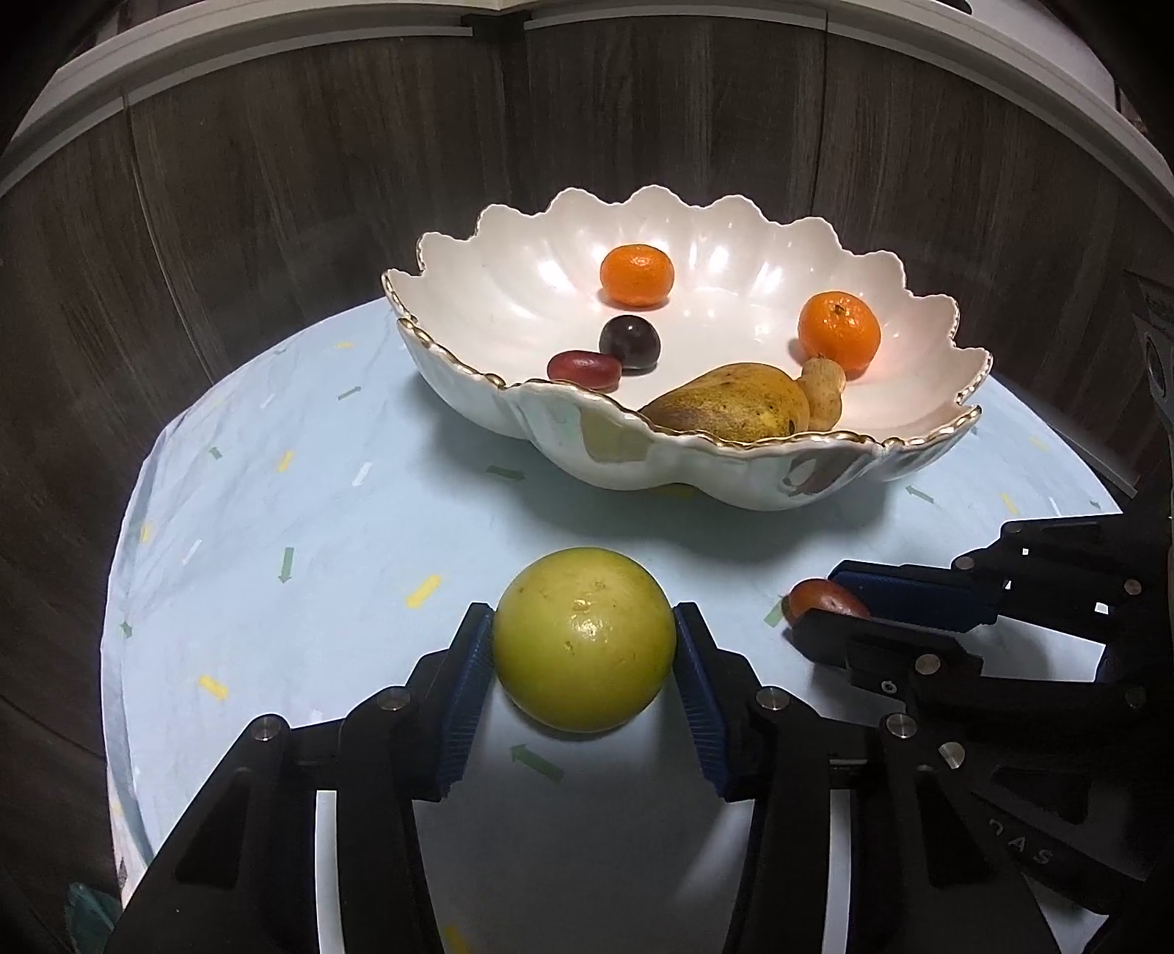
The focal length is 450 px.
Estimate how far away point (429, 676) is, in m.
0.086
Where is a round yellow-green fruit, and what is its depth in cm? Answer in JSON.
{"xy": [585, 634], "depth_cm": 9.1}
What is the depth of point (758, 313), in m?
0.257
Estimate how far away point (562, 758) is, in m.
0.108
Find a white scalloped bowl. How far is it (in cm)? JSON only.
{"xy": [503, 299], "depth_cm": 23.9}
